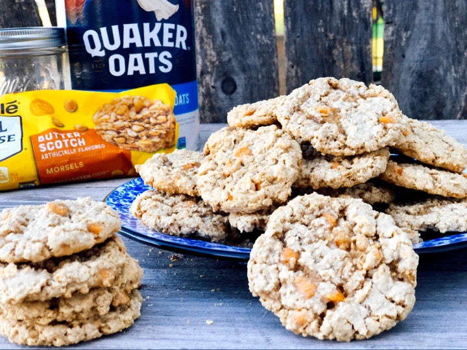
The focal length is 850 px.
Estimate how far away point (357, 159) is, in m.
0.473
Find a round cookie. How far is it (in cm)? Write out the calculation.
Position in the image: (333, 268)
Edges: (251, 249), (414, 288)
Size in pixels = √((414 - 251)² + (288 - 249)²) = 168 px
Actual size ≈ 8.2 cm
Distance = focal length · actual size / size in pixels = 850 · 8.2 / 168 = 41.5 cm
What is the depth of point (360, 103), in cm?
50.2
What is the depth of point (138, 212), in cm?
49.4
